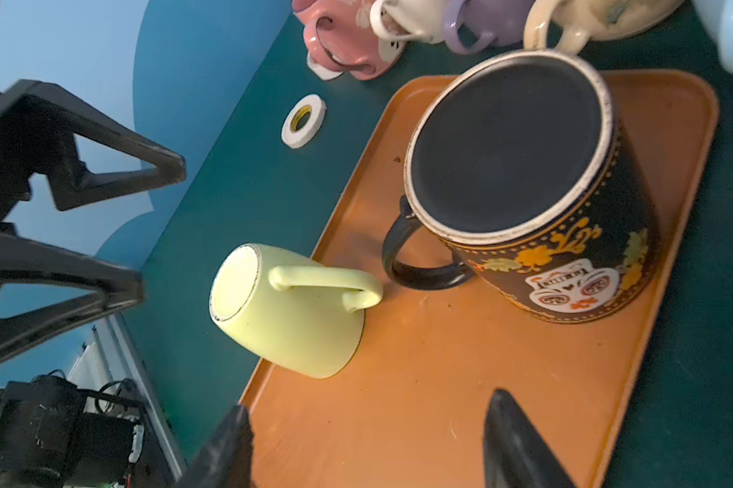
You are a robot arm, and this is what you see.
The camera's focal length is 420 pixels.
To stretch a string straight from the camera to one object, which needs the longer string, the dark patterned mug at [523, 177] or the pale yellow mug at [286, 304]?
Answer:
The pale yellow mug.
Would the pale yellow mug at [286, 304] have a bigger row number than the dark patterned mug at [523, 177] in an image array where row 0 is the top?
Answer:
Yes.
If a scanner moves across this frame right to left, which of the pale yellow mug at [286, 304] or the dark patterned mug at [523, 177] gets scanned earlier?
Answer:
The dark patterned mug.
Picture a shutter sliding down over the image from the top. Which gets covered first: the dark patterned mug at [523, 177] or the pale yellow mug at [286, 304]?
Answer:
The dark patterned mug.
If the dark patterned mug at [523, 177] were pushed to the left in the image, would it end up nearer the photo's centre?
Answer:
Yes.
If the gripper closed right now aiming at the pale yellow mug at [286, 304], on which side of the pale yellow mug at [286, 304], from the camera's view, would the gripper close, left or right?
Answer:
Right.
